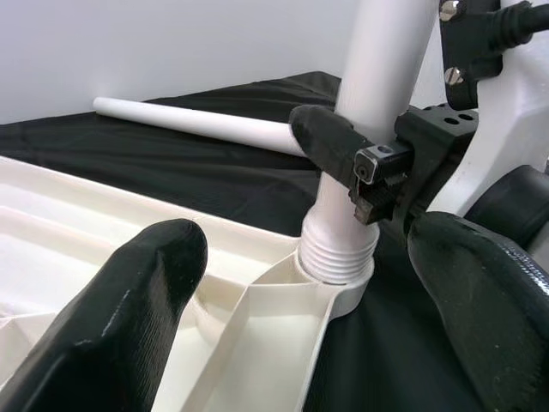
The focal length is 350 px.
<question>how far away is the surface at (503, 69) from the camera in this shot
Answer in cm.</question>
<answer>It's about 10.0 centimetres away.</answer>
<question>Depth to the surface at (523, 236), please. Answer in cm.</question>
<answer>About 10.8 centimetres from the camera.</answer>
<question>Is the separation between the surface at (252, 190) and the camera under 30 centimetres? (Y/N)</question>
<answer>N</answer>
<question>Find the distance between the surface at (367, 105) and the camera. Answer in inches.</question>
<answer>5.7 inches or so.</answer>
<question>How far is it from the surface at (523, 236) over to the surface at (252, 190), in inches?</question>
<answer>roughly 12.2 inches</answer>
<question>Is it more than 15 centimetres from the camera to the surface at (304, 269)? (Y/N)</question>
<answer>Y</answer>
